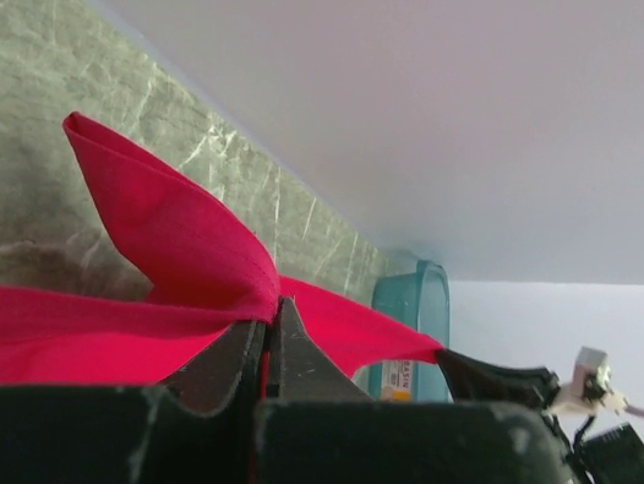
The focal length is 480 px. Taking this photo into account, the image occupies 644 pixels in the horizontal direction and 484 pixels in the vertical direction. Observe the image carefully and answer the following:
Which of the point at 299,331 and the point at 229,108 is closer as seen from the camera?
the point at 299,331

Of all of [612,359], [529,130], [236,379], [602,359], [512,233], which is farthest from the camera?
[612,359]

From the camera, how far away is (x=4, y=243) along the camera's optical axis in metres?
0.24

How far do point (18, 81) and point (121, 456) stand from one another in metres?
0.29

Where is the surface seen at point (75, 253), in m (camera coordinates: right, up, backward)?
(-0.152, -0.007, -0.285)

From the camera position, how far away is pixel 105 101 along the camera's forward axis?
308 mm

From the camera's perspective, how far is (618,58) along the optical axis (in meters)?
0.32

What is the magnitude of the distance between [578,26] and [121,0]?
0.28 meters

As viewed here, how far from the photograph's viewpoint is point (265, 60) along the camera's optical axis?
13.84 inches

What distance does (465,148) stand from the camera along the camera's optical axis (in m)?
0.45

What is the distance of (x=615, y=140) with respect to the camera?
413 mm

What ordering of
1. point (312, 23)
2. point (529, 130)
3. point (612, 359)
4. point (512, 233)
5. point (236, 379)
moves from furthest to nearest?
point (612, 359), point (512, 233), point (529, 130), point (312, 23), point (236, 379)

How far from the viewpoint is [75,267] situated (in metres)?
0.28

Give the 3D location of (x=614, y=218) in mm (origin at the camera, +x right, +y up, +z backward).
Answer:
(347, 27, -587)

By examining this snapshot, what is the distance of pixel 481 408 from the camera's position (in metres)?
0.03

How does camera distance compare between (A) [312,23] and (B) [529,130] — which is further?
(B) [529,130]

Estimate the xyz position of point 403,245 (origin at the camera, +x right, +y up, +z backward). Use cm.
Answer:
(13.3, -0.6, -80.1)

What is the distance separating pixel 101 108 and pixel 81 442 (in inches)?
12.53

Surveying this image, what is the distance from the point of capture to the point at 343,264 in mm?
680

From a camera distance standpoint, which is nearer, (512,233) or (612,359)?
(512,233)

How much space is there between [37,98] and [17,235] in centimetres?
8.0

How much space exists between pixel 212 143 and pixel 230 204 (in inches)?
2.23

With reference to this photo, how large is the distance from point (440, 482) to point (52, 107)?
30.8cm
